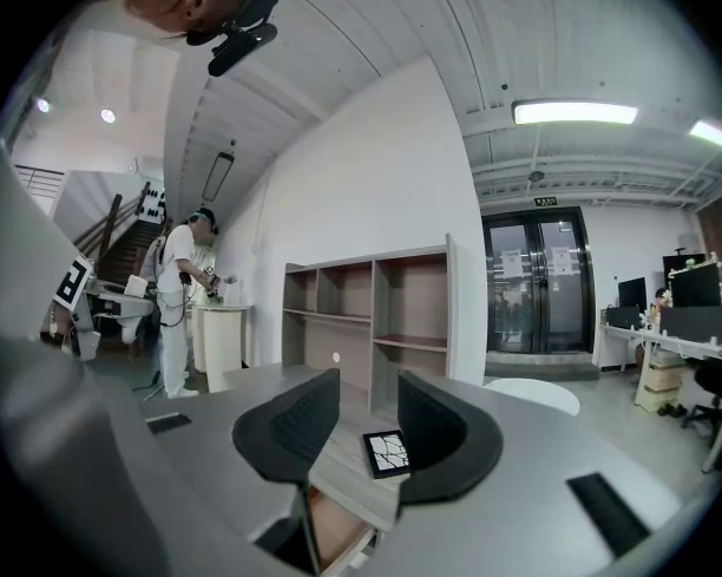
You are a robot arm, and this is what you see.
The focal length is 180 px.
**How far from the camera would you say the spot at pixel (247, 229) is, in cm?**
I'd estimate 203.2 centimetres.

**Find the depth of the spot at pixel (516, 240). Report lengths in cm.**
Maybe 240.4 centimetres.

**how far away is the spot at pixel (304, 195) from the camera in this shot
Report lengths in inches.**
The spot at pixel (304, 195) sits about 47.9 inches away.

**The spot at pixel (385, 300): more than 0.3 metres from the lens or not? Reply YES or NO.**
YES.

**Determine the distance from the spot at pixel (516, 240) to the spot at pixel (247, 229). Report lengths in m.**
About 4.198 metres, straight-line.

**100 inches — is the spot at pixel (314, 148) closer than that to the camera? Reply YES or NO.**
YES.

